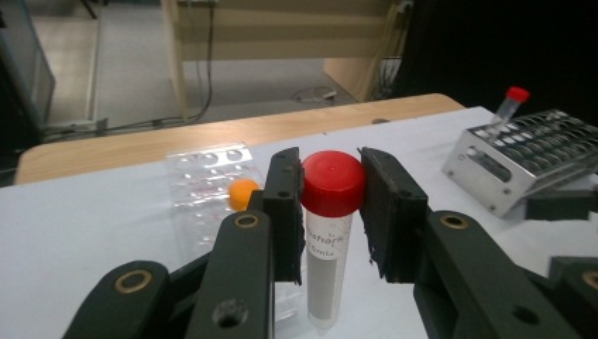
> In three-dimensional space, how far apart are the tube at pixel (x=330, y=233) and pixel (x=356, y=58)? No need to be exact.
Estimated: 81 inches.
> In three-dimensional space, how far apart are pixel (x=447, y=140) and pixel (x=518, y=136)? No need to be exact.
Estimated: 5 inches.
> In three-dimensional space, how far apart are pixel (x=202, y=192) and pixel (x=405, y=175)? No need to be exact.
Estimated: 8 inches.
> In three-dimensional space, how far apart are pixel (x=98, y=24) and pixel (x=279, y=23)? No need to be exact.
Estimated: 78 inches.
